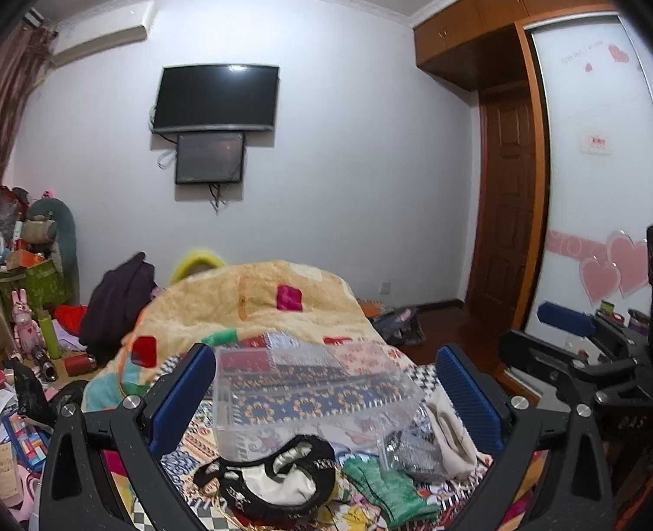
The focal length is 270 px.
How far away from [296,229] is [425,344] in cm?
113.7

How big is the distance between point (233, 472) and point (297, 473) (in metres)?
0.09

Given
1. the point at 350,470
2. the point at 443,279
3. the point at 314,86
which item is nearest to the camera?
the point at 350,470

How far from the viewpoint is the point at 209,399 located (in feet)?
1.09

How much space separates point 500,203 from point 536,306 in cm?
111.7

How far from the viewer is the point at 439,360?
0.11 meters

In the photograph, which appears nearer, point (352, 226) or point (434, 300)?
point (352, 226)

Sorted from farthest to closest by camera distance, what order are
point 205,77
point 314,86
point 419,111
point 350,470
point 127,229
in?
1. point 419,111
2. point 314,86
3. point 127,229
4. point 205,77
5. point 350,470

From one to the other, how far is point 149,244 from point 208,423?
1.43m

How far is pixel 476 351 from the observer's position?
156.4 centimetres

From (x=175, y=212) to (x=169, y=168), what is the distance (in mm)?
267

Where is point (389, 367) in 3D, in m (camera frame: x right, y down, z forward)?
(0.095, 0.153, 0.373)

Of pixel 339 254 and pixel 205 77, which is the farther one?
pixel 339 254

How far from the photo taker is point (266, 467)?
0.21 m

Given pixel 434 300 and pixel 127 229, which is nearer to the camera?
pixel 127 229

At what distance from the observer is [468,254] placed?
2.18 m

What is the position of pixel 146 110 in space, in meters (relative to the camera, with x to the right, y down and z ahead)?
(-1.075, -0.935, 1.116)

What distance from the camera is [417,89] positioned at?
5.444 ft

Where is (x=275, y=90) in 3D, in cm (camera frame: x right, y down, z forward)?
(-29.4, -102.3, 129.1)

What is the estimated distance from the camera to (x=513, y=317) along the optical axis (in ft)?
5.49

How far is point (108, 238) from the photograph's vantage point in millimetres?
1223

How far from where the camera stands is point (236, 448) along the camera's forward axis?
0.732 ft

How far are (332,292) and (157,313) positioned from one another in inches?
22.86
